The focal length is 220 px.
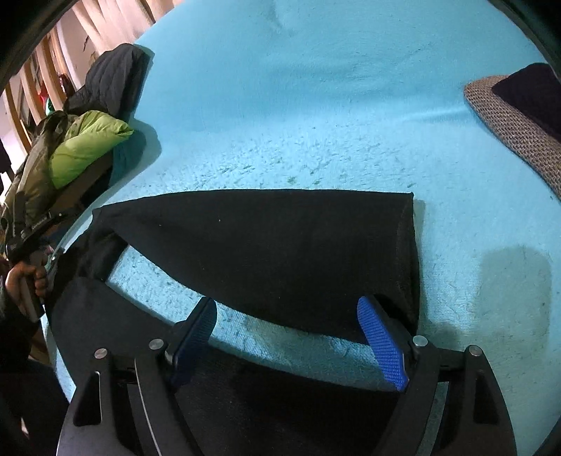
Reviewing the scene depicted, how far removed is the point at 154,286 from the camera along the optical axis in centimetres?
17.6

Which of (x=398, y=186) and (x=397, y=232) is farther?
(x=398, y=186)

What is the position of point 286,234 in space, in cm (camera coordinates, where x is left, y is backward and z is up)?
(-0.3, -16.0, 0.5)

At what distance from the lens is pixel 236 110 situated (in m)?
0.423

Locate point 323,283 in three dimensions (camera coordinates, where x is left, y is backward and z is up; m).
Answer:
(-0.025, -0.131, -0.026)

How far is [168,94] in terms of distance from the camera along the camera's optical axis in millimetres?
430

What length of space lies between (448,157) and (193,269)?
12.17 inches

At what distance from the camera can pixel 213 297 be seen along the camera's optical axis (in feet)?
0.488

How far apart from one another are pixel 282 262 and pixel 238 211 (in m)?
0.068

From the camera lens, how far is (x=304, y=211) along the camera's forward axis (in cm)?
17.1

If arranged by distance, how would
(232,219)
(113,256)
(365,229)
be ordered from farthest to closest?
(113,256)
(232,219)
(365,229)

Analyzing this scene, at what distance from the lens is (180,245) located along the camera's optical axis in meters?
0.180

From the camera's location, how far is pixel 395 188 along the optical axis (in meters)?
0.180

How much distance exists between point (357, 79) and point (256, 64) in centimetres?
21.6

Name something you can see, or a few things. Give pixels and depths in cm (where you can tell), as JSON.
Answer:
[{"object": "turquoise blanket", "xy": [315, 105], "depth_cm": 37.4}, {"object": "woven grey cushion", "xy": [508, 122]}]

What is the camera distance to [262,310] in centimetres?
13.2

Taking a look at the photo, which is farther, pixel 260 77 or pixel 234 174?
pixel 260 77

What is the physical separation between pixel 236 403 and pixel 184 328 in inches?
2.25
